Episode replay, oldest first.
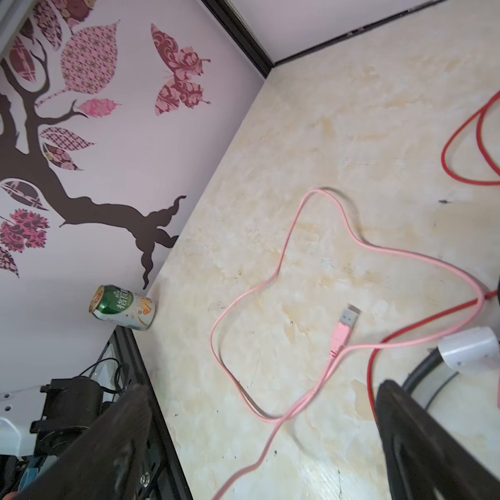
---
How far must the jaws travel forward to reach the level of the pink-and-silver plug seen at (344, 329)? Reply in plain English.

I'd say 6.3 inches.

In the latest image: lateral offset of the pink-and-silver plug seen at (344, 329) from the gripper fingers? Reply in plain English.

Around 3.6 inches right.

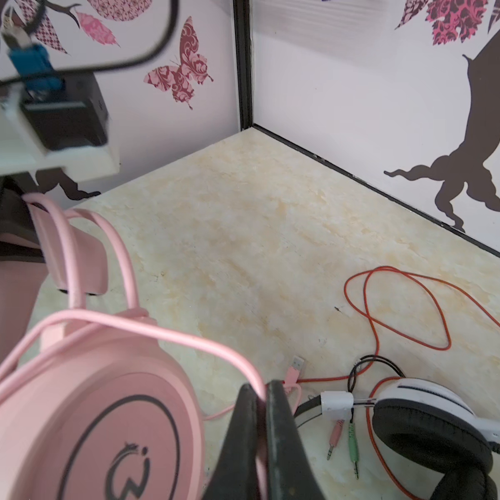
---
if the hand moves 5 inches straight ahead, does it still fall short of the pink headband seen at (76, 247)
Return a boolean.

false

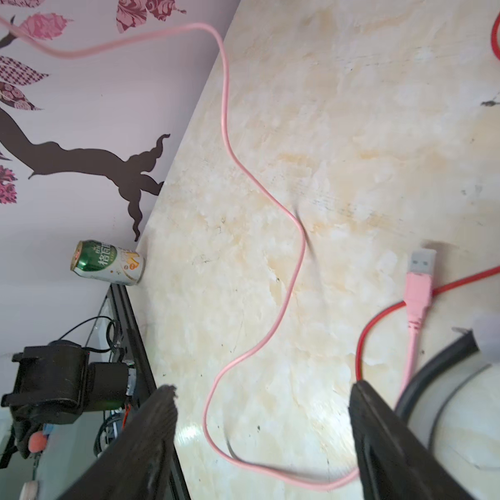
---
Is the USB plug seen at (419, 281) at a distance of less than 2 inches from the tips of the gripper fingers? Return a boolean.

false

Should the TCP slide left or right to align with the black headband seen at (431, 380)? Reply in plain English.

The answer is right.

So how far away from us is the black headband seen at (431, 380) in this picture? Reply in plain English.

That's 5.3 inches.

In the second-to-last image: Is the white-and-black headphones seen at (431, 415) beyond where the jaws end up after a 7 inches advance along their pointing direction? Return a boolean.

false

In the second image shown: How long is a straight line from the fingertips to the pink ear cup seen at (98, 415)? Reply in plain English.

2.7 inches from the fingertips.

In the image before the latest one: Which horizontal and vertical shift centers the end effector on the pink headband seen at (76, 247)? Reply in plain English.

The offset is 3.7 inches left and 0.6 inches up.

